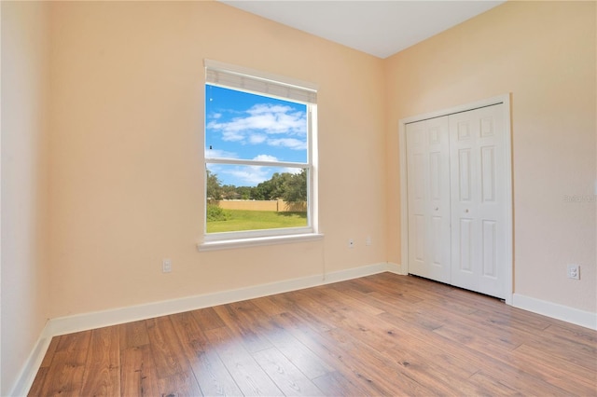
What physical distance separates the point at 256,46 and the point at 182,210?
72.7 inches

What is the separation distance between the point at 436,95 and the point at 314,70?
4.80ft

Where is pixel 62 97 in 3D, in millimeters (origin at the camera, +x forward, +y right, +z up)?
(2238, -1798, 773)

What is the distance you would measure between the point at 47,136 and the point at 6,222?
100cm

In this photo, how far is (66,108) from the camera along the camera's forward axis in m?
2.25

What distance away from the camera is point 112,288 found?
2.40 metres

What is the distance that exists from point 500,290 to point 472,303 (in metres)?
0.34

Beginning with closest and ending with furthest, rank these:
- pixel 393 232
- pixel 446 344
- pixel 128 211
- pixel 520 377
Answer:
1. pixel 520 377
2. pixel 446 344
3. pixel 128 211
4. pixel 393 232

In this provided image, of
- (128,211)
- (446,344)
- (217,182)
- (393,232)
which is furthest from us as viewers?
(393,232)

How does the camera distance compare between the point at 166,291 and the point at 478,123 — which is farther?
the point at 478,123

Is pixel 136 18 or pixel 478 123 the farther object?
pixel 478 123

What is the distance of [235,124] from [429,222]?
2571mm

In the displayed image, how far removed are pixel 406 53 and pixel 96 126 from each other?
358 centimetres

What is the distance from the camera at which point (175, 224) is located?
8.71 feet

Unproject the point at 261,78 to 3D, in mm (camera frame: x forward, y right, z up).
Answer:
(3074, -386, 1257)

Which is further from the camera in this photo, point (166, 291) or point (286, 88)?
point (286, 88)

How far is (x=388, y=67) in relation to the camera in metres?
4.04

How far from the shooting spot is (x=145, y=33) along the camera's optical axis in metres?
2.53

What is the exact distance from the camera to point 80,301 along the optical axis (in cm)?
230

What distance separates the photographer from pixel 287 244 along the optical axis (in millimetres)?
3252

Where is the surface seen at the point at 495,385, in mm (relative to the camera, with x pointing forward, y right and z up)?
(1621, 1091, -1034)

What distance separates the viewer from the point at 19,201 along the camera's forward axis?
1634 millimetres

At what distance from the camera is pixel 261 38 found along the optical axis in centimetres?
309
